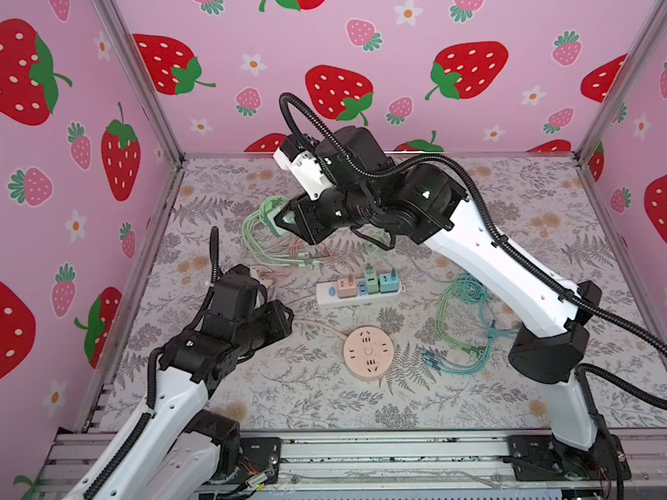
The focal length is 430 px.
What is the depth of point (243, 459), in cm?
75.1
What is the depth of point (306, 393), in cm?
83.3
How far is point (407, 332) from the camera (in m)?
0.912
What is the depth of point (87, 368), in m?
0.878
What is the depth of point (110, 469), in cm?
44.1
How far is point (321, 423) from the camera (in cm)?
80.3
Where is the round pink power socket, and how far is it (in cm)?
(368, 352), 85.6 cm
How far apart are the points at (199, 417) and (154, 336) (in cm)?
29.7
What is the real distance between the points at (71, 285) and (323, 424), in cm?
55.2
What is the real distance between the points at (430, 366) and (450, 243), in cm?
48.2
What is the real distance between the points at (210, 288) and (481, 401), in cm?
55.9
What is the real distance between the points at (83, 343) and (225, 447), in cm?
41.5
